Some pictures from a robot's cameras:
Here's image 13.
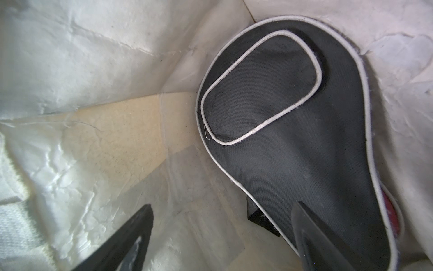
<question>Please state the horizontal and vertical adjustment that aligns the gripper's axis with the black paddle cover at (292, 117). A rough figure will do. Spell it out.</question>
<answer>Three inches to the right, one inch up</answer>
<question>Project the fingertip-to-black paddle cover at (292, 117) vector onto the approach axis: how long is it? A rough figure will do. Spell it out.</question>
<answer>Four inches</answer>
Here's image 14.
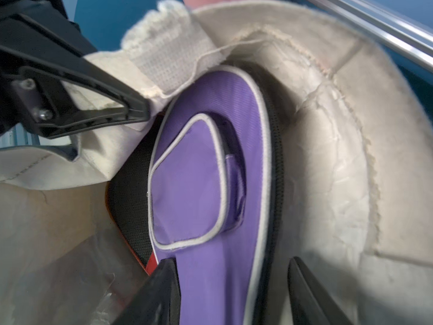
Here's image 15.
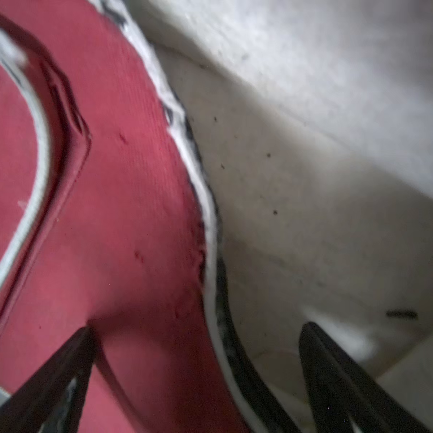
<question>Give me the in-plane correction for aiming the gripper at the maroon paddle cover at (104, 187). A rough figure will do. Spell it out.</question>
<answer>One inch to the left, two inches up</answer>
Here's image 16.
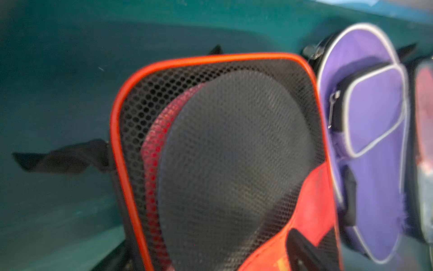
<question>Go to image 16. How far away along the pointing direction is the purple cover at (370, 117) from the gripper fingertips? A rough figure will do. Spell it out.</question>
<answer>Four inches</answer>
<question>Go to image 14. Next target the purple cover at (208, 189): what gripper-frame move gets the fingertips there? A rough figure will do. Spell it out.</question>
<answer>Zero inches to the left, one inch up, two inches forward</answer>
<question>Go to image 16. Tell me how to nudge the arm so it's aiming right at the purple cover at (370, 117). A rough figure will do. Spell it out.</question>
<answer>Seven inches to the right, one inch up</answer>
